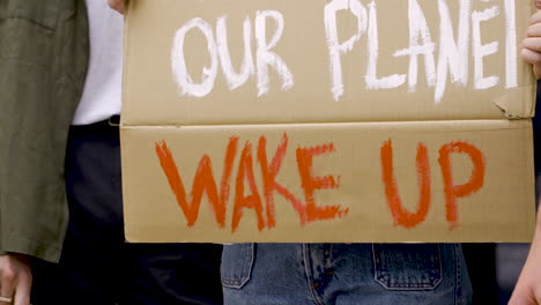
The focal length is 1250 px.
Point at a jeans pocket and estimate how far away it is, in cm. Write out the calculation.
Pixel: (407, 266)
Endpoints: (373, 263), (441, 268)
Apparent span = sqrt((441 - 373)^2 + (268 - 263)^2) = 68 px
Real span ≈ 11.0 cm
Distance from the camera = focal length * real span / apparent span = 1250 * 11.0 / 68 = 202.2 cm
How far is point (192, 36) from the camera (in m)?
2.119
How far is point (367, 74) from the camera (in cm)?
205.5
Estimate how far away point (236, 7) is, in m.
2.116
